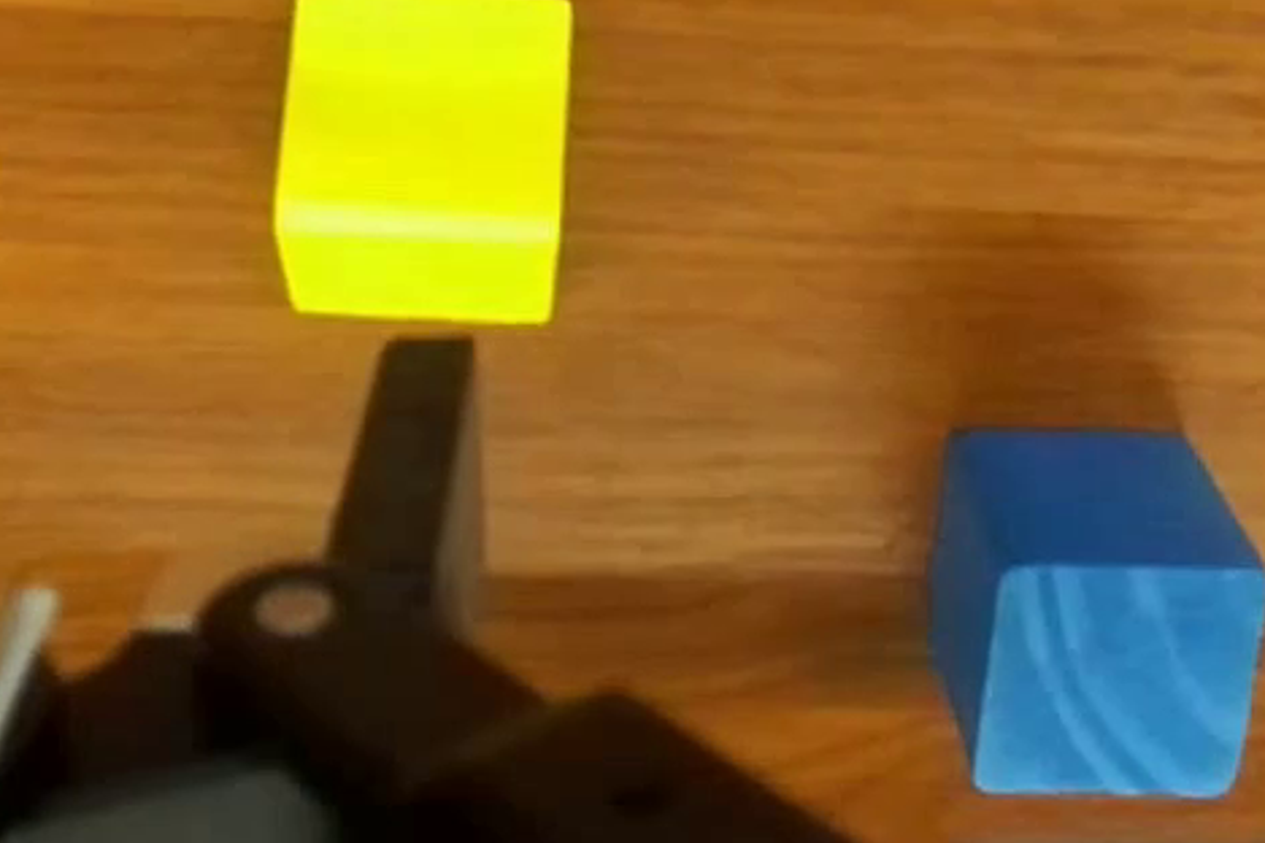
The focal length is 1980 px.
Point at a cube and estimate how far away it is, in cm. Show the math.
Position in the image: (420, 195)
Edges: (282, 144), (563, 160)
Size in the image = √((563 − 282)² + (160 − 144)²) = 281 px
Real size ≈ 2.9 cm
Depth = focal length × real size ÷ size in the image = 1980 × 2.9 ÷ 281 = 20.4 cm
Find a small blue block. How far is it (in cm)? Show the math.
Position in the image: (1090, 552)
Edges: (1097, 791), (1102, 429)
Size in the image = √((1102 − 1097)² + (791 − 429)²) = 362 px
Real size ≈ 4.1 cm
Depth = focal length × real size ÷ size in the image = 1980 × 4.1 ÷ 362 = 22.4 cm
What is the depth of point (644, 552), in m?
0.242
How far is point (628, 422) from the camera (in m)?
0.235
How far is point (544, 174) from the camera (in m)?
0.204
